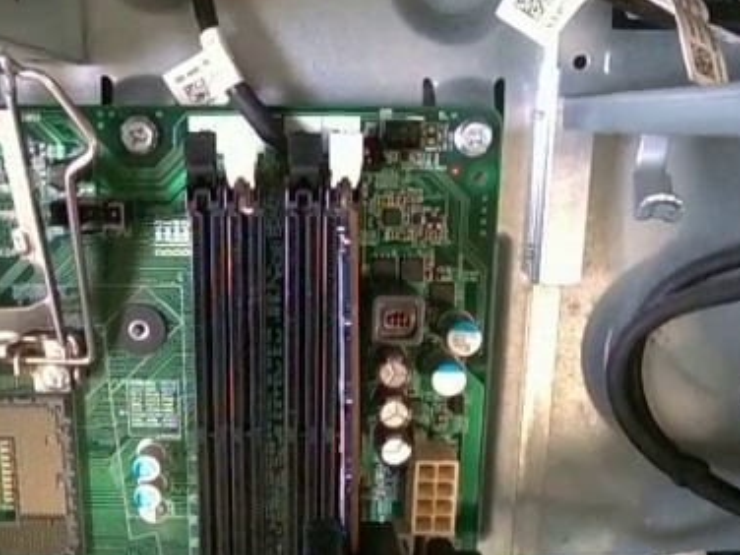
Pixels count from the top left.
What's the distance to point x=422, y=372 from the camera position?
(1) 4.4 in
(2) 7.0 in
(2)
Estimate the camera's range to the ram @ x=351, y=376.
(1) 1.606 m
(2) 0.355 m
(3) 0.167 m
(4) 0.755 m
(3)
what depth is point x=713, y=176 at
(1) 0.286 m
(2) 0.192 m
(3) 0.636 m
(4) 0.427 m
(2)
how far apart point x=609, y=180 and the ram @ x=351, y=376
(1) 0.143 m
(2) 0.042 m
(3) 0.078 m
(3)
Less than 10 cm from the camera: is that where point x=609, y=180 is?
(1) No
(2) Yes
(1)
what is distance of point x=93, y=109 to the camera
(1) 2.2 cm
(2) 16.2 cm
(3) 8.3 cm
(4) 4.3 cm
(2)
